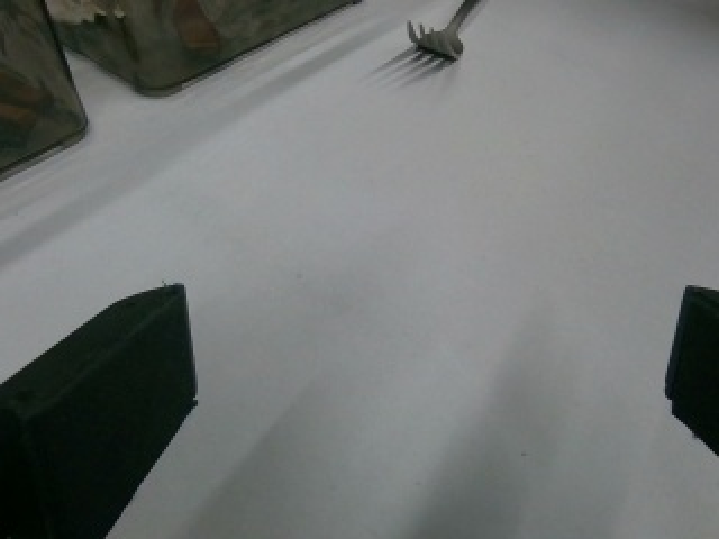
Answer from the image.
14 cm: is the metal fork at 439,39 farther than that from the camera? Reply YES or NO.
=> YES
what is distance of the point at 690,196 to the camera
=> about 20.3 cm
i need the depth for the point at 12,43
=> about 14.5 cm
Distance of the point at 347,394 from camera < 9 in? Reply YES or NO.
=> YES
